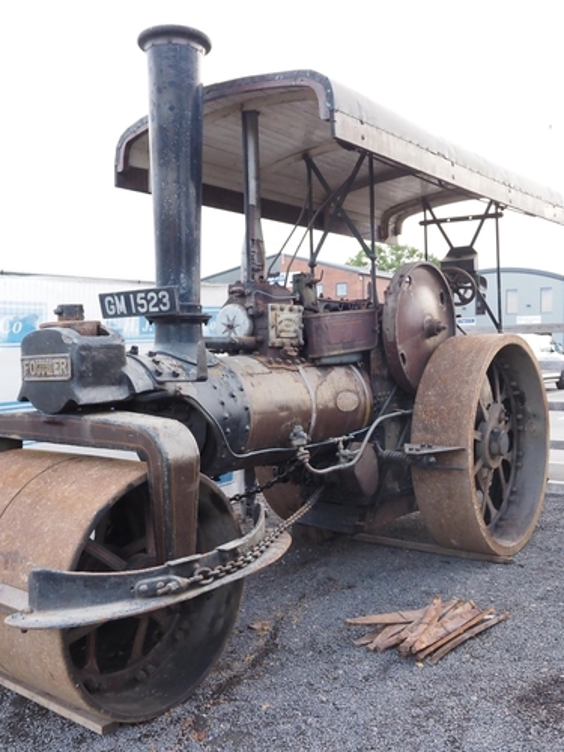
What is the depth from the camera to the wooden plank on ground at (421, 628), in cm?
312.7
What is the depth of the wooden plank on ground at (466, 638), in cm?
307.8
